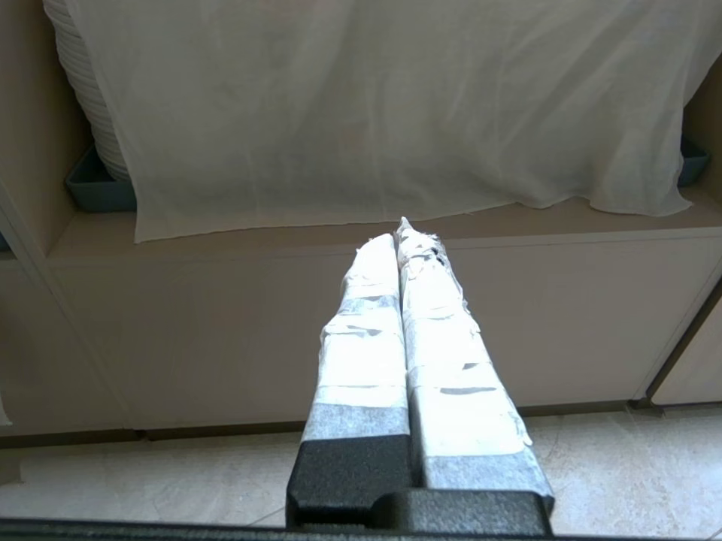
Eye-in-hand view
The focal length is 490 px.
- Quick one: depth of the spot at (177, 276) in centimetres? Reply in plain English.
- The estimated depth of the spot at (177, 276) from the camera is 54.4 centimetres.
- Quick one: depth of the spot at (681, 55) in centimetres? Reply in plain English.
- The estimated depth of the spot at (681, 55) from the camera is 49.2 centimetres.
- Quick one: depth of the spot at (80, 206) in centimetres? Reply in plain English.
- The estimated depth of the spot at (80, 206) from the camera is 57.5 centimetres.
- Quick one: depth of the spot at (555, 122) in centimetres? Reply in plain English.
- The estimated depth of the spot at (555, 122) from the camera is 54.0 centimetres.
- Quick one: depth of the spot at (603, 367) in centimetres? Reply in plain English.
- The estimated depth of the spot at (603, 367) from the camera is 70.1 centimetres.
- Quick one: depth of the spot at (694, 107) in centimetres? Reply in plain English.
- The estimated depth of the spot at (694, 107) from the camera is 59.8 centimetres.
- What's the camera depth reading for the spot at (9, 333) in centimetres? Reply in plain English.
- In this image, the depth of the spot at (9, 333) is roughly 58.9 centimetres.
